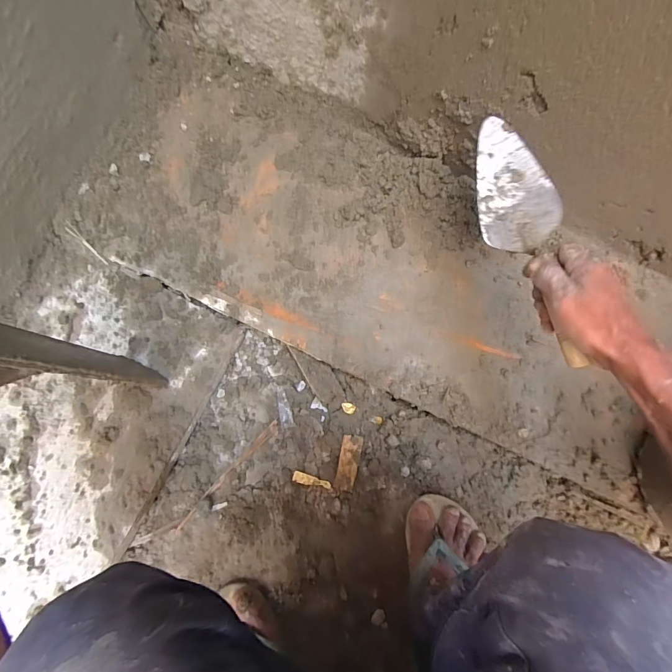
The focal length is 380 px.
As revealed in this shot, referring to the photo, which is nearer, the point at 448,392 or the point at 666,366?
the point at 666,366

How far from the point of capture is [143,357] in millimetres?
559

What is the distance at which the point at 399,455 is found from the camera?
22.91 inches

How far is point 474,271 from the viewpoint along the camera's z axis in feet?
1.89

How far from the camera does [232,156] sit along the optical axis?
1.906ft

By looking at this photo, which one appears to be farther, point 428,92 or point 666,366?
point 428,92

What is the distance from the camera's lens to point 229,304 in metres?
0.56

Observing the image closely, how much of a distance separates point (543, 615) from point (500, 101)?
50.1 cm

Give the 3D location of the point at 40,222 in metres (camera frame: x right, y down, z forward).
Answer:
(-0.422, -0.161, 0.541)

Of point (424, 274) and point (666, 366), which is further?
point (424, 274)

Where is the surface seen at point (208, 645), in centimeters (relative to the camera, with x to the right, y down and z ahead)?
(-7.5, 18.3, 22.4)

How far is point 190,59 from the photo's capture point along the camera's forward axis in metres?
0.59

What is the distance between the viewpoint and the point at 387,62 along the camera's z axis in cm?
47.3

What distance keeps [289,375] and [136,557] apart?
13.11 inches

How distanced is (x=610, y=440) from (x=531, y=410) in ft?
0.41

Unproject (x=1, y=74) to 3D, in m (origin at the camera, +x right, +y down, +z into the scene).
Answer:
(-0.370, -0.289, 0.420)

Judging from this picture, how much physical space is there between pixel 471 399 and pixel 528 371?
97 mm

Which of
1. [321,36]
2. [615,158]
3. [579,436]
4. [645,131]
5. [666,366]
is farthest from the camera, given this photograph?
[579,436]

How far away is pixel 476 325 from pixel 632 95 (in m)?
0.30

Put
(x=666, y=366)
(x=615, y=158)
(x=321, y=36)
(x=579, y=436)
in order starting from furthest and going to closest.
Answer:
(x=579, y=436), (x=321, y=36), (x=615, y=158), (x=666, y=366)

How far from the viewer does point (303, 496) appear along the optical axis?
564 millimetres

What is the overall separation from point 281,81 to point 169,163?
0.22 m

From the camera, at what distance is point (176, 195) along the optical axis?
1.879 feet
